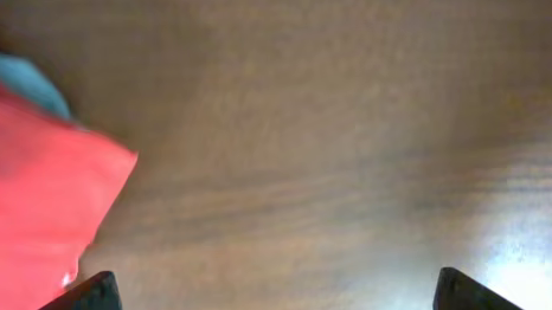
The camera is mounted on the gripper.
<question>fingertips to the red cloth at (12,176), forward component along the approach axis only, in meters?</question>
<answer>0.067 m</answer>
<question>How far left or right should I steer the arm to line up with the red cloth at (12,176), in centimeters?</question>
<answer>11.0 cm left</answer>
